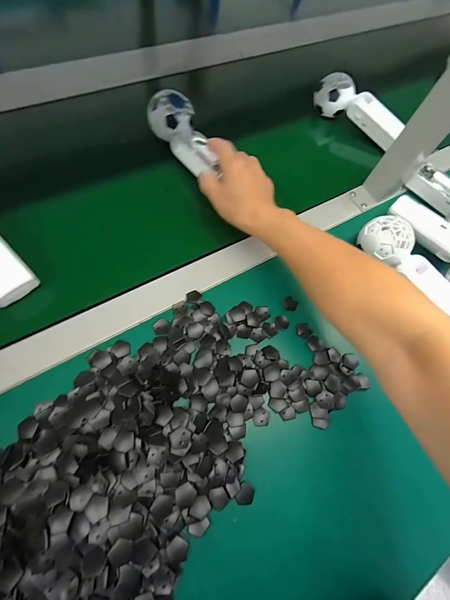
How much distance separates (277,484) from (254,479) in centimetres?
2.4

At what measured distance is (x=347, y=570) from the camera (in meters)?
0.27

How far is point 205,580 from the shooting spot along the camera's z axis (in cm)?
24.8

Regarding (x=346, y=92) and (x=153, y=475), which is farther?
(x=346, y=92)

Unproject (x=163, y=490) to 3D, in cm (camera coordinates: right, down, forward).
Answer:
(-5.4, 16.8, 26.2)

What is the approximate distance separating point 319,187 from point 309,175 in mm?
29

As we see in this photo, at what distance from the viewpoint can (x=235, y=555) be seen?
0.26 m

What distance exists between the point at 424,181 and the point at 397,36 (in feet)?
1.45

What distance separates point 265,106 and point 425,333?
76.8 centimetres

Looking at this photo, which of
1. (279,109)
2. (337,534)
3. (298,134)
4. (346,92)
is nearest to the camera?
(337,534)

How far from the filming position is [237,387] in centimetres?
30.8

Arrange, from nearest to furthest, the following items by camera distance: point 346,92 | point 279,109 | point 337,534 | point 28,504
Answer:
point 28,504
point 337,534
point 346,92
point 279,109

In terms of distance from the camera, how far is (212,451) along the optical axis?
0.920 feet

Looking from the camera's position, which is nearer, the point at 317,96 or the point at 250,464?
the point at 250,464

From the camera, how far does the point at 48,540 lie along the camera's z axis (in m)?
0.23

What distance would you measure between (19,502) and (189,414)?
0.15m

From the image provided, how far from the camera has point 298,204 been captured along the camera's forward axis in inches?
23.37

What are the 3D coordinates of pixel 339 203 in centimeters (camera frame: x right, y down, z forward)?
(18.1, -15.2, 47.0)

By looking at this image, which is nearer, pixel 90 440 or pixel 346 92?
pixel 90 440

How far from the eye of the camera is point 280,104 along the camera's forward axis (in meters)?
0.77

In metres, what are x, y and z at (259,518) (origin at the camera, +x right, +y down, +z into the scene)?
(0.032, 0.200, 0.273)

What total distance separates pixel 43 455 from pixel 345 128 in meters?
0.64

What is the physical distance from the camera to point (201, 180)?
373 mm
